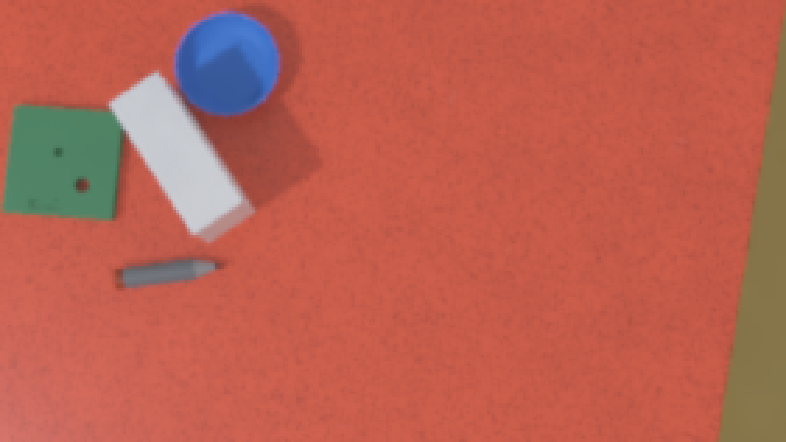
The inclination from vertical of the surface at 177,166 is 90 degrees.
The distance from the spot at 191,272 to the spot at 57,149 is 15.7 cm.
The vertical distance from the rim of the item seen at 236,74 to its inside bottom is 1.9 cm.
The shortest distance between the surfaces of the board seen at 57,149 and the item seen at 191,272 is 4.0 cm.
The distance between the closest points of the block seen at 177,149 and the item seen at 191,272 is 1.6 cm.
